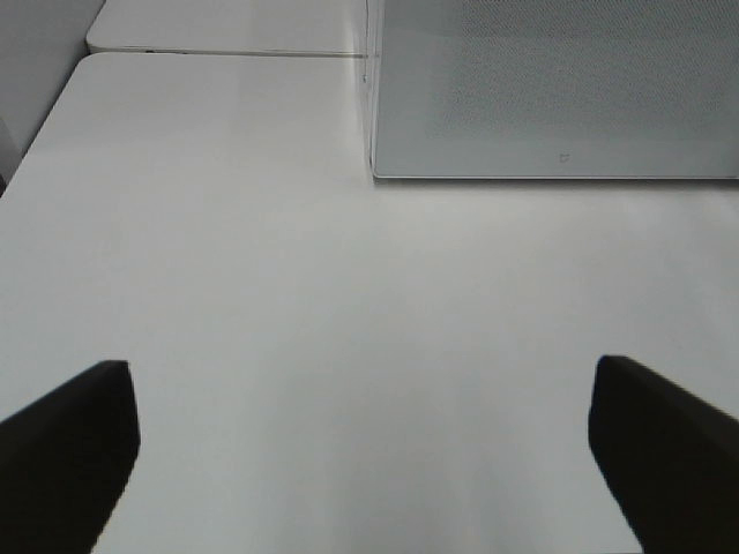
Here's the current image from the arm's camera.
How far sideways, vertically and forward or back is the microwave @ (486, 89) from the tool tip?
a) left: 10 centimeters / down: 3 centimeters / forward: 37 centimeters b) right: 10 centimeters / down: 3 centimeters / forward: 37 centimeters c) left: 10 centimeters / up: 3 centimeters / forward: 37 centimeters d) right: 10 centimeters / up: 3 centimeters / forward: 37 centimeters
d
